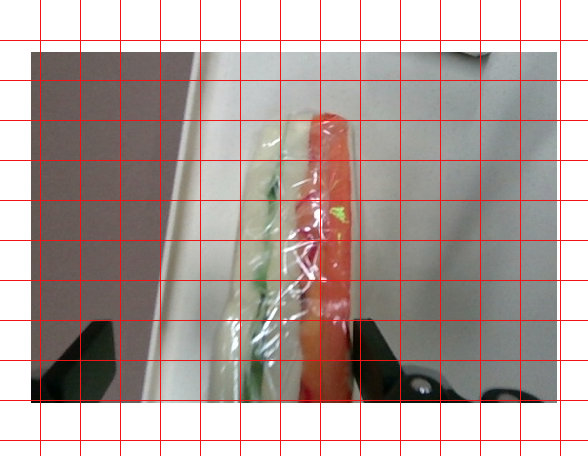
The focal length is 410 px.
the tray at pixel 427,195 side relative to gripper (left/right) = right
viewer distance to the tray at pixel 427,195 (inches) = 8.0
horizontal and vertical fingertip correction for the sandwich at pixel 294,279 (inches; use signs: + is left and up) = -0.9, 0.7
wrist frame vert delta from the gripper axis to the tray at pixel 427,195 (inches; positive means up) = 1.6
